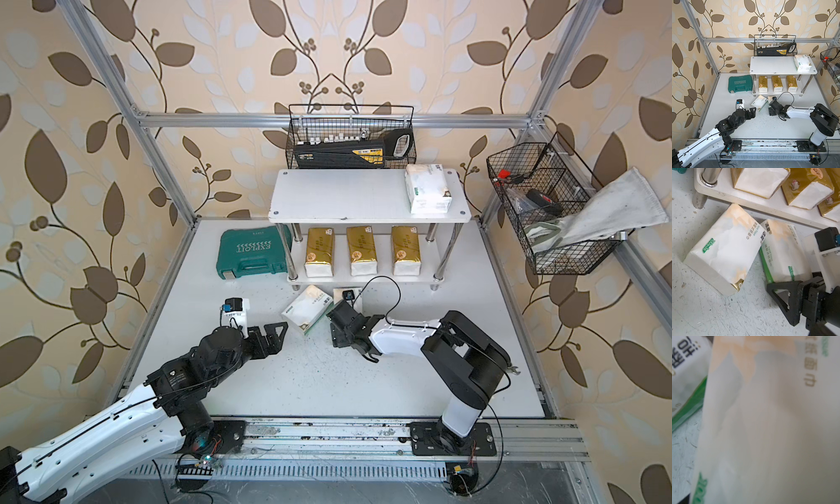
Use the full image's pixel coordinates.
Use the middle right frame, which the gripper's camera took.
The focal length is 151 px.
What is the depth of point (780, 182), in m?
0.276
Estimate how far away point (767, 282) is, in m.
0.315
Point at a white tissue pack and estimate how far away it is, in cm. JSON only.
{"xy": [783, 248], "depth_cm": 29.5}
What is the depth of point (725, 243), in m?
0.230
